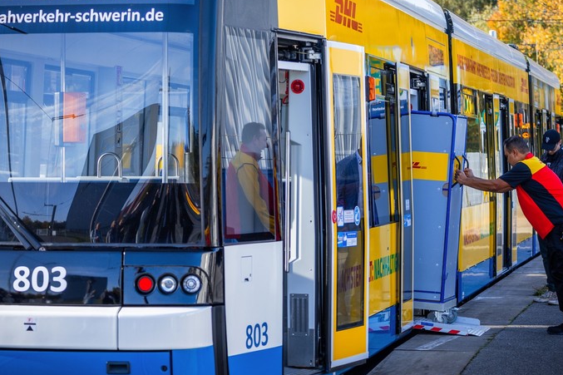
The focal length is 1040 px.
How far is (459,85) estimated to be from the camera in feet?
37.4

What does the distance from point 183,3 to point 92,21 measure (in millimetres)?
518

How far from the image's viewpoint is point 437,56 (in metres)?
10.4

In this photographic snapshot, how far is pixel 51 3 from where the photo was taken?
5.84 m

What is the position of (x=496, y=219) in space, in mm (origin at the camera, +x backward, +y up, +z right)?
(-13124, -399, 2708)

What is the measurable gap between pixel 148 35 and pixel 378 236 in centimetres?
279

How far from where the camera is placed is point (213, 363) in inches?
221

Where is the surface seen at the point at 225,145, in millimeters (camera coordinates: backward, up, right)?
(-5737, 233, -306)

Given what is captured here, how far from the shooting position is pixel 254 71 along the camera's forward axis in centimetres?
600

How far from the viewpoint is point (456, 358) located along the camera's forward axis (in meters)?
8.11

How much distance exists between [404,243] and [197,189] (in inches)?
137

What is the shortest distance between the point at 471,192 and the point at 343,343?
5.05 m

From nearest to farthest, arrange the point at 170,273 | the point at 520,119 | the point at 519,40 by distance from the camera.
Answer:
the point at 170,273 < the point at 520,119 < the point at 519,40

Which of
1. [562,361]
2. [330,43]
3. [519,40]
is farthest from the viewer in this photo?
[519,40]

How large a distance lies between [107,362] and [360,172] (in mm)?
2414

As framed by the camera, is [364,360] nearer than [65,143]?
No

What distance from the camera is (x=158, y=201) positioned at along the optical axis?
5621 millimetres

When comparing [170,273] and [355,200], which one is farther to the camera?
[355,200]

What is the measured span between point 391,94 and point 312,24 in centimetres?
205

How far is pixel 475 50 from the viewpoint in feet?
40.9

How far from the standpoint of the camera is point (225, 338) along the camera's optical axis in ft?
18.6

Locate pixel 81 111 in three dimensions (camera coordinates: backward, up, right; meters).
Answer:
(-5.75, 0.42, -1.10)

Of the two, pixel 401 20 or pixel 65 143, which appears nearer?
pixel 65 143
